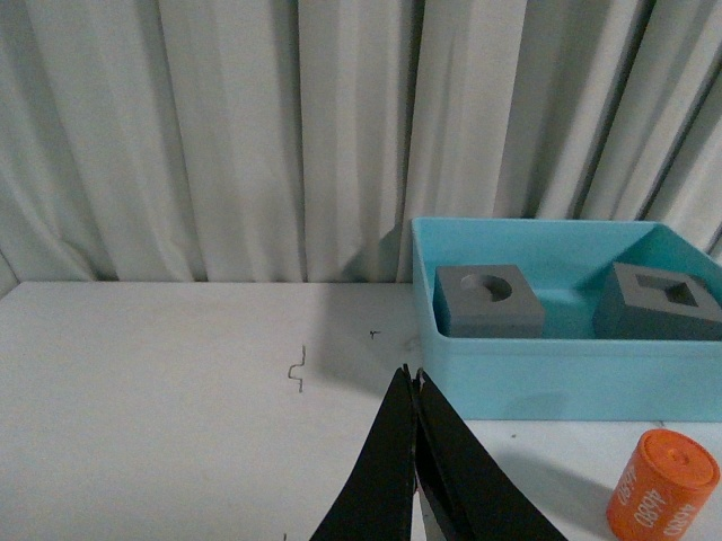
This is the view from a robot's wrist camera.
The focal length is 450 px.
Do you think point (247,339) or point (477,406) is closer to the camera?
Answer: Point (477,406)
Ranking point (38,464) and point (329,246) by distance from the camera, which comes out farther?
Answer: Point (329,246)
Tell me how far into the scene point (153,246) sits, measured from the camera. Give it in inches.
Answer: 22.6 inches
I need to know: is point (583,200) nearer the camera than point (668,111) is? (yes/no)
Answer: No
In three-dimensional space, how far apart are point (477,406) and point (329,246)? Give it in inches.
Answer: 10.9 inches
